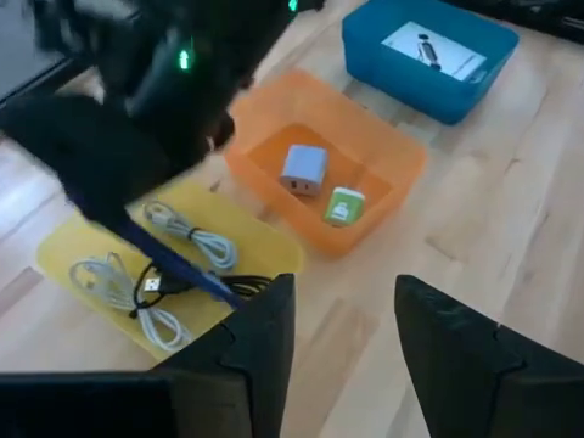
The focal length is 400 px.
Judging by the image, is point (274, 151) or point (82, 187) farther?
point (274, 151)

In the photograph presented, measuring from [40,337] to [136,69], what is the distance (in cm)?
26.3

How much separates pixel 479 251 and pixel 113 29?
1.127ft

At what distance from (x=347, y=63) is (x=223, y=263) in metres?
0.310

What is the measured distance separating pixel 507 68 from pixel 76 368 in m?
0.599

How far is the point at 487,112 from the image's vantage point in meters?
0.471

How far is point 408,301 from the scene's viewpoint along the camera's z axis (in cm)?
9.2

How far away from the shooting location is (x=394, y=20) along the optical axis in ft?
1.735

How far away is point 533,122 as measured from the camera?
0.460m

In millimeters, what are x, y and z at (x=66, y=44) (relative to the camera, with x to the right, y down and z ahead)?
(-121, -94, 217)

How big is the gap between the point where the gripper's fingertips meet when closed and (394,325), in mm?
250

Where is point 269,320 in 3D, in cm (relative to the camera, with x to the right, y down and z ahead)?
(-0.4, 1.9, 7.5)

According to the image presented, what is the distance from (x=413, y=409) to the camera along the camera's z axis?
30.1cm

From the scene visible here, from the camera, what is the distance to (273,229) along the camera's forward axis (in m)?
0.389

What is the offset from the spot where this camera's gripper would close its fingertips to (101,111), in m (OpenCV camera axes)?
(-0.097, -0.066, 0.064)

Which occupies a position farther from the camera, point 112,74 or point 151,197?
point 151,197

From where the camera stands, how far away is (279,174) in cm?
42.9

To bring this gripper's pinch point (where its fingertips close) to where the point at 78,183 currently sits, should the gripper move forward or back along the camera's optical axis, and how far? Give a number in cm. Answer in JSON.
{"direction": "forward", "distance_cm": 6.0}

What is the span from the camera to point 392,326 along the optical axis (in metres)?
0.336

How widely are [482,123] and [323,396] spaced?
0.360 metres

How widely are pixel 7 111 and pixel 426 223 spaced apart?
340 millimetres

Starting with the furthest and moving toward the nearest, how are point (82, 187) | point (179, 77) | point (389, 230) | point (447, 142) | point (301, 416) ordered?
point (447, 142), point (389, 230), point (301, 416), point (179, 77), point (82, 187)

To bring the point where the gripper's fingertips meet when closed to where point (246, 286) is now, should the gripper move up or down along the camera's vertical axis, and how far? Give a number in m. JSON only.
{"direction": "down", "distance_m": 0.038}

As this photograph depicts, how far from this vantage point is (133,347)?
337 millimetres

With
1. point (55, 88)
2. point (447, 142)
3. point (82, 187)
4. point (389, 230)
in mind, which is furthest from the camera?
point (55, 88)

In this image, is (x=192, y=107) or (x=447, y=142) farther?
(x=447, y=142)

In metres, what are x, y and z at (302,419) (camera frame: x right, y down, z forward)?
(0.008, 0.155, 0.301)
